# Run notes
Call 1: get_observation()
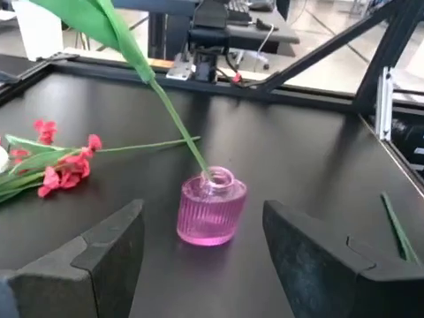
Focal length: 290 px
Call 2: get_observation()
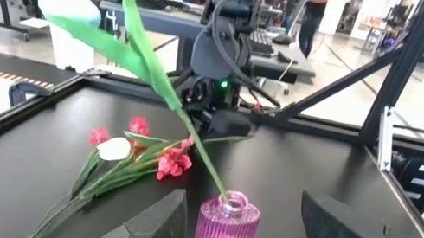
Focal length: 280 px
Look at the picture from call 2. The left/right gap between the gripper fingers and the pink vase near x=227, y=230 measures 0.4 centimetres left.
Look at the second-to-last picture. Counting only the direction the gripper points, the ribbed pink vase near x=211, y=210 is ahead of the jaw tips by 15.1 centimetres.
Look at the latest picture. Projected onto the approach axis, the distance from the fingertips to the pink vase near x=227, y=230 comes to 15.9 centimetres.
